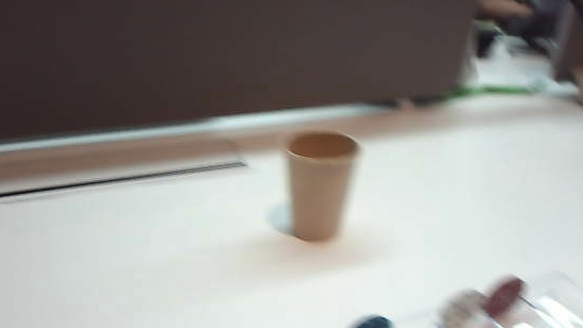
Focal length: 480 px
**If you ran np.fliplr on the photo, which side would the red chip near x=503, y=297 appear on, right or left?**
left

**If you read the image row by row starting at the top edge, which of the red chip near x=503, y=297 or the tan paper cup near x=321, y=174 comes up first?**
the tan paper cup

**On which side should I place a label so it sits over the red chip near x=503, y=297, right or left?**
right

